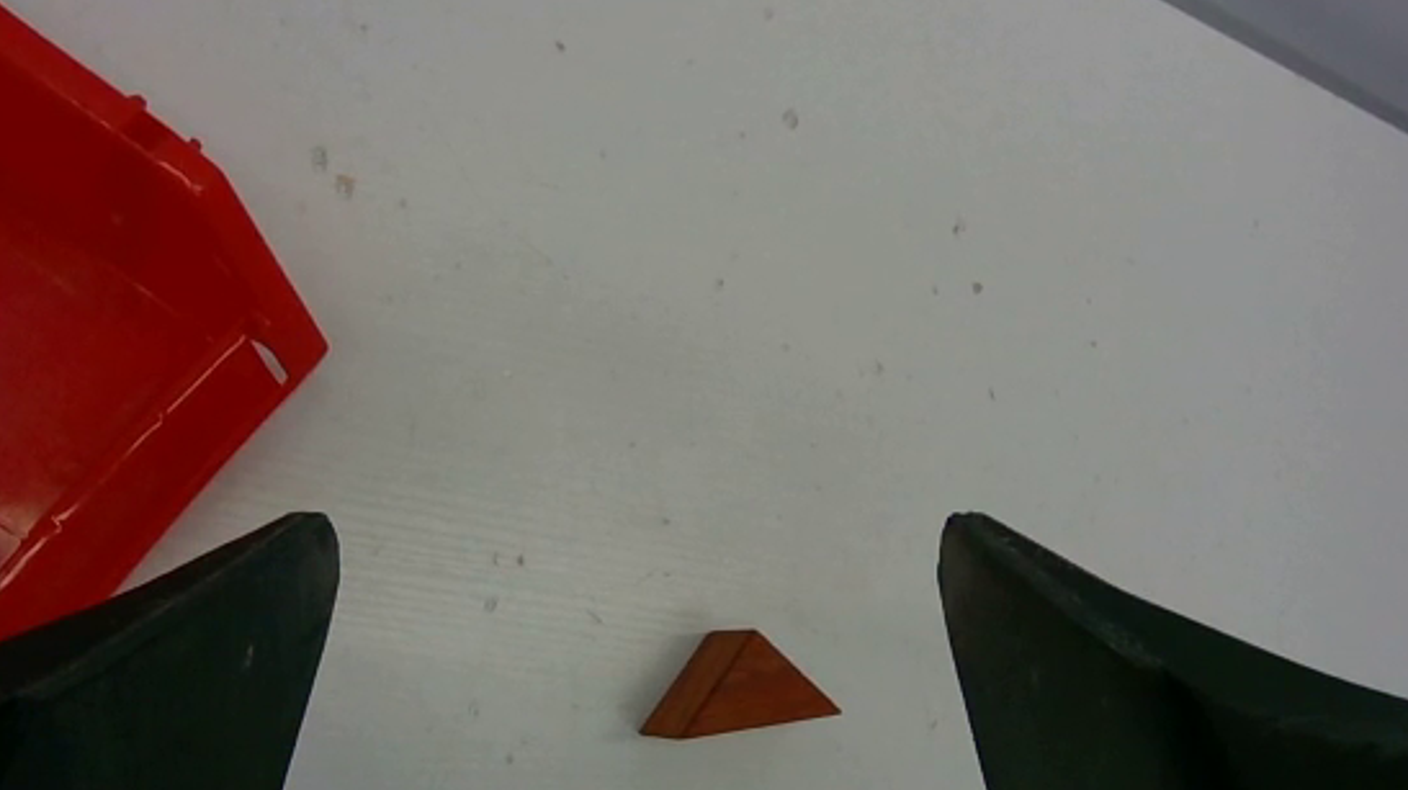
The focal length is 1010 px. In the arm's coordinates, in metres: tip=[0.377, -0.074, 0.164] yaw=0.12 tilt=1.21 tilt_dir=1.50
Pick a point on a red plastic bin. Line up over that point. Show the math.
Red plastic bin: at (75, 320)
Spot straight below the gripper: (395, 666)
Error right in the picture ≈ -0.094 m
Error up in the picture ≈ 0.087 m
Picture right, in the arm's axes = (cos(yaw), sin(yaw)) = (cos(0.12), sin(0.12)) = (0.993, 0.120)
Picture up, in the arm's axes = (-sin(yaw), cos(yaw)) = (-0.120, 0.993)
Move = error right · picture right + error up · picture up = -0.094 · (0.993, 0.120) + 0.087 · (-0.120, 0.993) = (-0.104, 0.075) m
Target = tip + move = (0.377, -0.074) + (-0.104, 0.075) = (0.273, 0.001) m
Length of the move = √((-0.104)² + 0.075²) = 0.128 m
Lined up before moving (within 0.02 m)? 0.128 ≥ 0.02, so no
